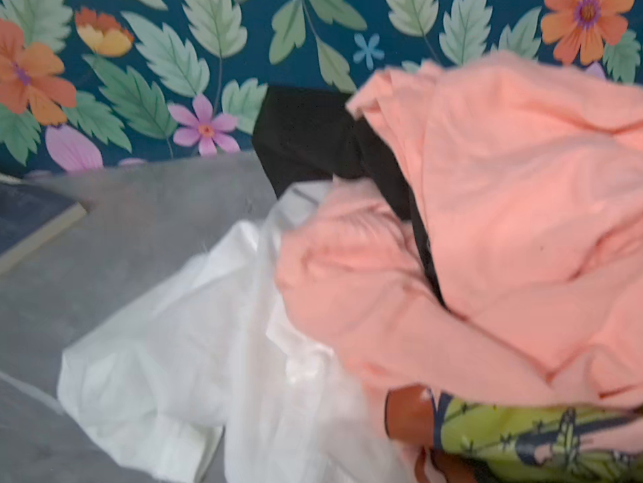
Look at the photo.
black garment (x, y) = (310, 139)
the peach-pink garment seen at (554, 231) depth value (centimeters) = 15.7
camera-nearest of the surface at (139, 259) and the surface at (497, 239) = surface at (497, 239)
cloth in view = yes
distance from the surface at (607, 221) to the surface at (455, 175) (centimeters) = 6.8
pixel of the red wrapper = red wrapper not found
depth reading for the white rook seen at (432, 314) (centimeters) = white rook not visible
